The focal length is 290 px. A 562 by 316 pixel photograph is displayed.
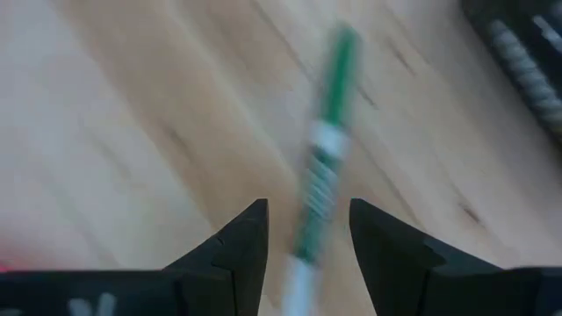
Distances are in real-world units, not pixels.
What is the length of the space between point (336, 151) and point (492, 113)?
8.3 centimetres

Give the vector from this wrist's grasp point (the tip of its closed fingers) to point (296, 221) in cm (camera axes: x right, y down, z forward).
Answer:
(-0.4, 1.0, 2.3)

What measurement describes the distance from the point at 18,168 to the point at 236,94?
10.2 centimetres

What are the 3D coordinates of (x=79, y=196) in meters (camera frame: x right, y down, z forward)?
(-0.091, 0.016, 0.126)

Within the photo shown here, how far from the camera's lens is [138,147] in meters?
0.129

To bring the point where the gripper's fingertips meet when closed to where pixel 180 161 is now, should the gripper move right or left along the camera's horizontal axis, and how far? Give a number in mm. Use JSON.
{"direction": "left", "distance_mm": 57}

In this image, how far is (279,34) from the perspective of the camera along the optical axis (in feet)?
0.452

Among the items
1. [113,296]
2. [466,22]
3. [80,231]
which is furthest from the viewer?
[466,22]

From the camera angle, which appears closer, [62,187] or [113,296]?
[113,296]

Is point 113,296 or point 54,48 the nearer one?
point 113,296

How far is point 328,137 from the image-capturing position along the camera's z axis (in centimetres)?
13.6

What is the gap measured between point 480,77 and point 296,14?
9.9cm

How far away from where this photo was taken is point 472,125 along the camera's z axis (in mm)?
142

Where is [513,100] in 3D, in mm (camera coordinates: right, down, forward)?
(118, -31, 144)

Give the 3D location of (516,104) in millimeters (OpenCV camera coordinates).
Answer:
(120, -28, 144)

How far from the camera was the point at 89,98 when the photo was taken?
0.129 meters

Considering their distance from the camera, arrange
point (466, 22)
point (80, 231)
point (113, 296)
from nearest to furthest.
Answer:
point (113, 296), point (80, 231), point (466, 22)

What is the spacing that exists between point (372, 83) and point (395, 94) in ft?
0.041

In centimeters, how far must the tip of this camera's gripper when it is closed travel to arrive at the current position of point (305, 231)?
2.7

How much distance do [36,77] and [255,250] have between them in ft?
0.432

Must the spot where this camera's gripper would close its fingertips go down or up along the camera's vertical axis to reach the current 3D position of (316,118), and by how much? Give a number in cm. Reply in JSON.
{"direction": "up", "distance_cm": 3.8}

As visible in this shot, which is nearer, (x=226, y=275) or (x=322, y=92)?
(x=226, y=275)

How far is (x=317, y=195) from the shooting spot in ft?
0.438

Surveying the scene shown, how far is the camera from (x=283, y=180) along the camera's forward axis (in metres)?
0.133

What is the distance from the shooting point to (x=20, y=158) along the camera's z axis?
125 mm

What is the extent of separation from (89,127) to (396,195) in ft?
0.480

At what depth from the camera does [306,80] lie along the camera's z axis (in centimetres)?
13.7
